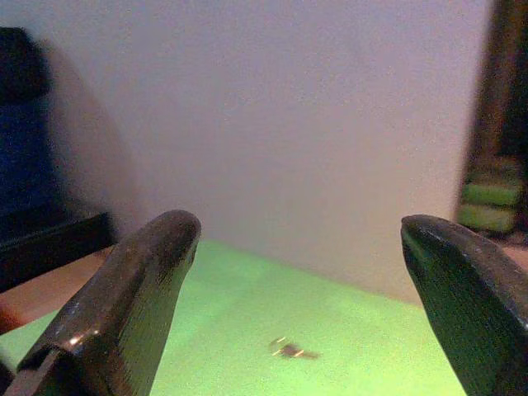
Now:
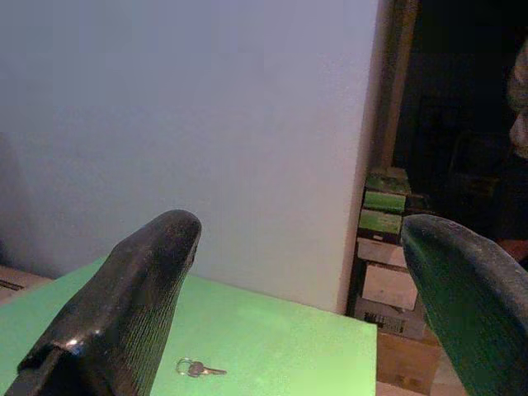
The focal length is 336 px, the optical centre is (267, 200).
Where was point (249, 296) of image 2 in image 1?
[337, 287]
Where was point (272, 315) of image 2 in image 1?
[362, 307]
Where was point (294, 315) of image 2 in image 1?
[385, 309]
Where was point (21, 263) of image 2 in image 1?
hidden
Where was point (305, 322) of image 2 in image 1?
[397, 317]
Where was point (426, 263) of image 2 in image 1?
on the gripper
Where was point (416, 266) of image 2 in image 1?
on the gripper
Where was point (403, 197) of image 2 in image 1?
[512, 190]
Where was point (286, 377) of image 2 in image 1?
[378, 368]
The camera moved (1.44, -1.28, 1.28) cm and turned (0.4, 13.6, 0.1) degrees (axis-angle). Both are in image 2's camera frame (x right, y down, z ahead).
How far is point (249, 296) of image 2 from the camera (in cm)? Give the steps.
Same point in image 1: (337, 287)
Lens distortion: small
With the camera's turn undone = (337, 287) rotated by (-0.4, -13.6, -0.1) degrees = (256, 288)
Parallax in y = 288 - 296 = -8 px, too small to triangulate
Estimated depth ≈ 62.3 cm
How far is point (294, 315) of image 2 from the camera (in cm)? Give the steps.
Same point in image 1: (385, 309)
Lens distortion: small
With the camera's turn undone = (385, 309) rotated by (-0.4, -13.6, -0.1) degrees = (301, 306)
Parallax in y = 306 - 315 = -9 px, too small to triangulate
Estimated depth ≈ 58.6 cm
